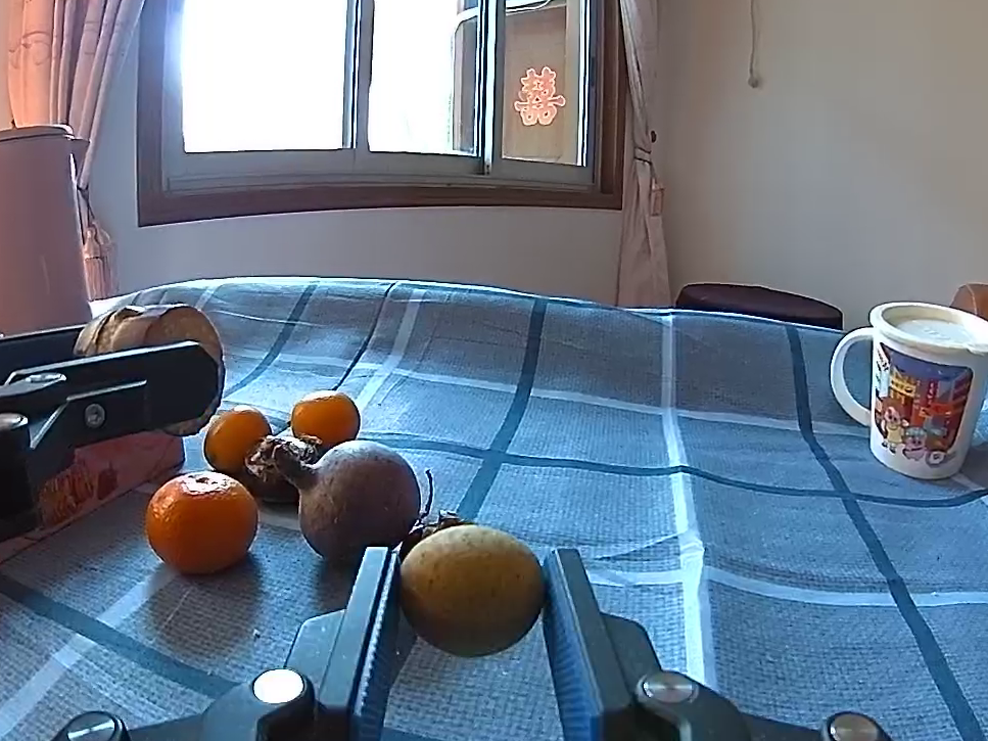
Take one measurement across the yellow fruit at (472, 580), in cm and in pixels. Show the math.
Actual size ≈ 2.4 cm
Edge pixels: (472, 525), (472, 655)
Size in pixels = 655 - 525 = 130 px
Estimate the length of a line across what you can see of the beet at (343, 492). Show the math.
Actual size ≈ 4.6 cm
Edge pixels: (299, 507), (412, 470)
Size in pixels = √((412 - 299)² + (507 - 470)²) = 119 px
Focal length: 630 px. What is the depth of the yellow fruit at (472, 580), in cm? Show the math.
Distance = focal length · actual size / size in pixels = 630 · 2.4 / 130 = 11.6 cm
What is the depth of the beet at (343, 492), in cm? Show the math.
Distance = focal length · actual size / size in pixels = 630 · 4.6 / 119 = 24.4 cm
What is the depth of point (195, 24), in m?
1.163
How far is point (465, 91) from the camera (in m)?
1.839
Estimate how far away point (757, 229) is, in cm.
227.7
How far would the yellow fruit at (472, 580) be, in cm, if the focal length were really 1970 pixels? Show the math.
Distance = focal length · actual size / size in pixels = 1970 · 2.4 / 130 = 36.4 cm
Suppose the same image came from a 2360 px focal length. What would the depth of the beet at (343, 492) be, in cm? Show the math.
Distance = focal length · actual size / size in pixels = 2360 · 4.6 / 119 = 91.2 cm
